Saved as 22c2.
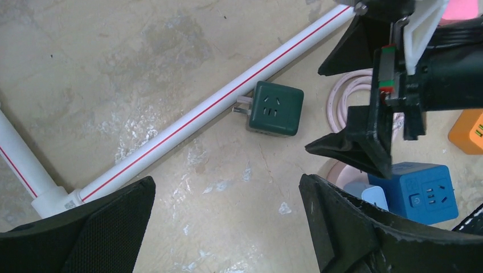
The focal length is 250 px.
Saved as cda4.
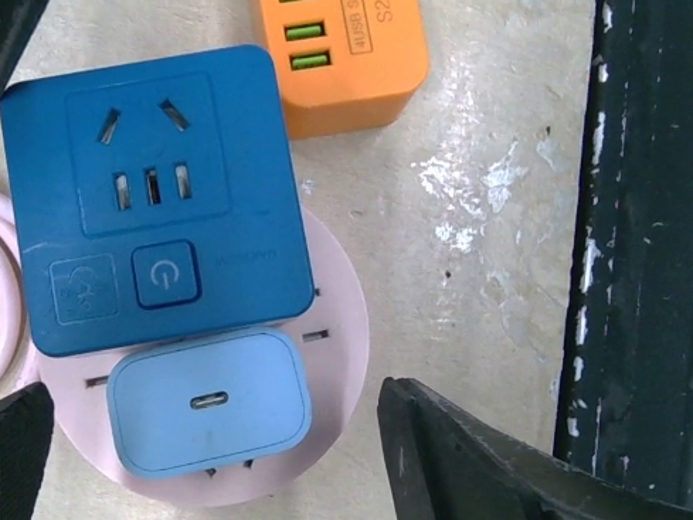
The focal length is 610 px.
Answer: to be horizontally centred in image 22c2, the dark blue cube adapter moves left.
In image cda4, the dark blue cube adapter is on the left.
